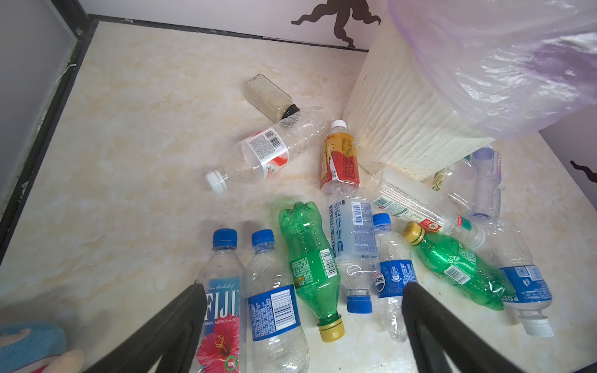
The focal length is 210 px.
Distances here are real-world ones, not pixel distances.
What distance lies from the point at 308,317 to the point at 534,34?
348mm

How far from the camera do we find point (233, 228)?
307mm

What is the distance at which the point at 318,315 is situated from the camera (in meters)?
0.251

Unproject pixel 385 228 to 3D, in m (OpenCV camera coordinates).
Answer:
(0.129, 0.071, 0.320)

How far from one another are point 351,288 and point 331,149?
7.73 inches

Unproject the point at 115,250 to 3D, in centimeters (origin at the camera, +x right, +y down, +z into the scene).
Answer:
(-23.6, 8.5, 26.4)

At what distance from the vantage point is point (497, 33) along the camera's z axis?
0.171 m

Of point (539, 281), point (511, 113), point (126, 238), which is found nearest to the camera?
point (511, 113)

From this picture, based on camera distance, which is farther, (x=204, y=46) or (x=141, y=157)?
(x=204, y=46)

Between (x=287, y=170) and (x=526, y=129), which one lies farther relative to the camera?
(x=287, y=170)

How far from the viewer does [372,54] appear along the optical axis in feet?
1.021

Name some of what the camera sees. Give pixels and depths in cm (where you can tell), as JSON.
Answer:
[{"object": "plush doll", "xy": [32, 346]}, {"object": "black lid", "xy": [290, 111], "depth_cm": 38.2}, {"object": "Fiji bottle", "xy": [222, 290], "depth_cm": 22.7}]

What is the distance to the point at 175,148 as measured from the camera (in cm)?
34.0

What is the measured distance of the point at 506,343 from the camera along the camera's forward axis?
0.325 m

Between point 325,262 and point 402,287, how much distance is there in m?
0.108

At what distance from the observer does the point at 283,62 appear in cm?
48.6

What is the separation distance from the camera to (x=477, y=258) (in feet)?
1.004

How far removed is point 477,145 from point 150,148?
0.480 metres
